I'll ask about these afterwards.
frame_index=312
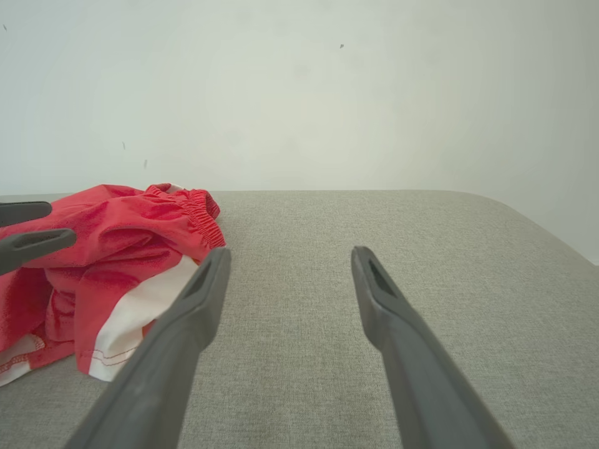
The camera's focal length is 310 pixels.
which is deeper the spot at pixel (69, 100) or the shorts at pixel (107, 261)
spot at pixel (69, 100)
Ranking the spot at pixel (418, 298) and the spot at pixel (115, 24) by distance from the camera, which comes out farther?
spot at pixel (115, 24)
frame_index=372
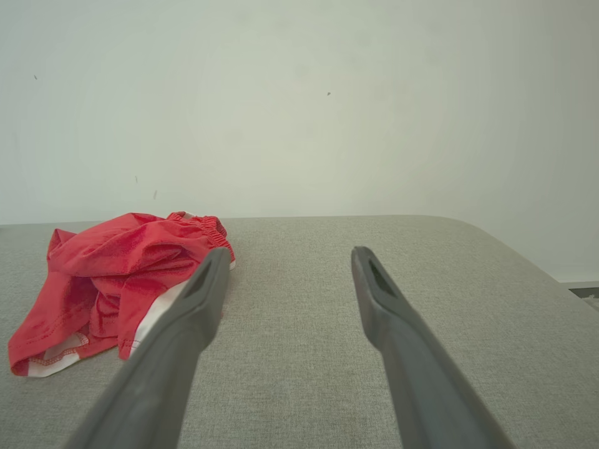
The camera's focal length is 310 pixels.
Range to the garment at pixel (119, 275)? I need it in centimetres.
25.4
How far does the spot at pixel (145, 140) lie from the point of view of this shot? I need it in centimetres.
60.4
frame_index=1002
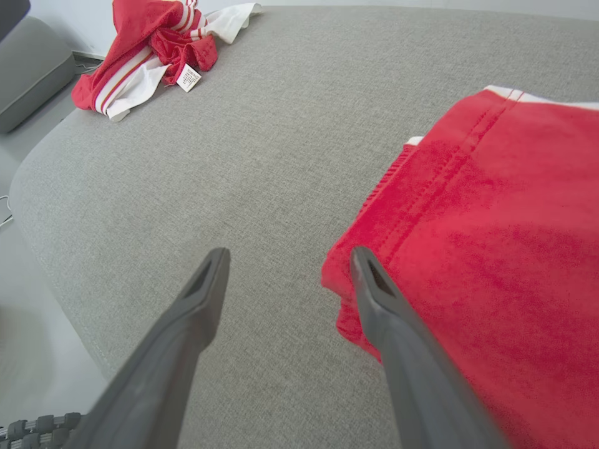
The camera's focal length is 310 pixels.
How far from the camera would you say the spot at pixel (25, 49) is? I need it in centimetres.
108.2
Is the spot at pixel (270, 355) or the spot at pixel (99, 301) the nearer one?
spot at pixel (270, 355)
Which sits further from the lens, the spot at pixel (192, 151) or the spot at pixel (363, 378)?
spot at pixel (192, 151)
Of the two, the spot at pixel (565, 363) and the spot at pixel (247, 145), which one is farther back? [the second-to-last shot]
spot at pixel (247, 145)
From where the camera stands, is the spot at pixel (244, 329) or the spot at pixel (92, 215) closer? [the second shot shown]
spot at pixel (244, 329)
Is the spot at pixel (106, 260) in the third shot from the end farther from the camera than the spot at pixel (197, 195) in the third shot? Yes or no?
No.
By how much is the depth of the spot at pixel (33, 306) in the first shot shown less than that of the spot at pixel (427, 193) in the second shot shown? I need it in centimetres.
45.1
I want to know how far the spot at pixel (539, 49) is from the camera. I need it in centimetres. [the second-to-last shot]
56.8
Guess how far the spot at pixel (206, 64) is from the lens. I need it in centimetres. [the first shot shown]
51.3
